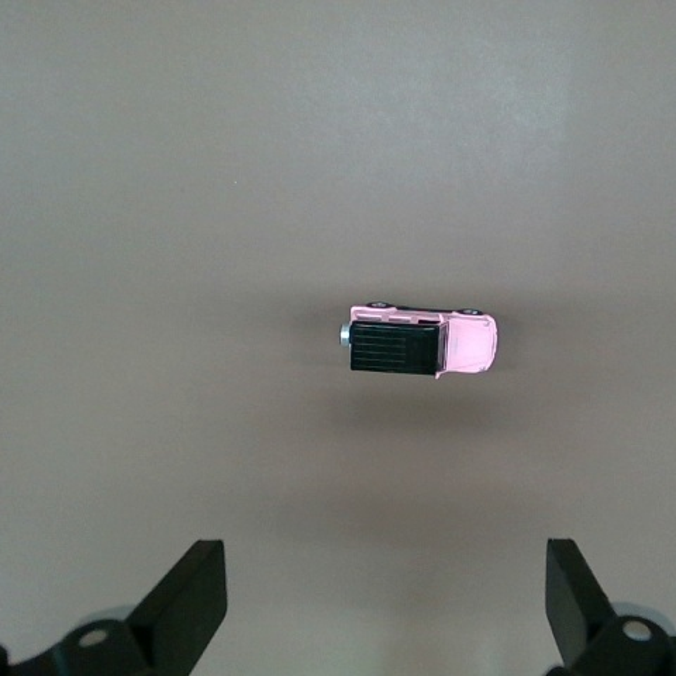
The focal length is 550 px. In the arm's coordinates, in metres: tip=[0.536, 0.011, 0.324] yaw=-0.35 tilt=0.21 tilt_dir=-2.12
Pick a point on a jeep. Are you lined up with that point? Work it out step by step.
Jeep: pixel (420, 340)
Spot straight below the gripper: (421, 325)
Offset right in the picture: about -0.002 m
Offset up in the picture: about -0.010 m
Picture right, in the arm's axes = (cos(yaw), sin(yaw)) = (cos(-0.35), sin(-0.35)) = (0.939, -0.343)
Picture up, in the arm's axes = (-sin(yaw), cos(yaw)) = (0.343, 0.939)
Move = offset right * picture right + offset up * picture up = -0.002 * (0.939, -0.343) + (-0.010) * (0.343, 0.939) = (-0.005, -0.009) m
Target = tip + move = (0.536, 0.011) + (-0.005, -0.009) = (0.531, 0.002) m
Distance to move = sqrt((-0.005)^2 + (-0.009)^2) = 0.010 m
Lined up (within 0.02 m)? 0.010 < 0.02, so yes
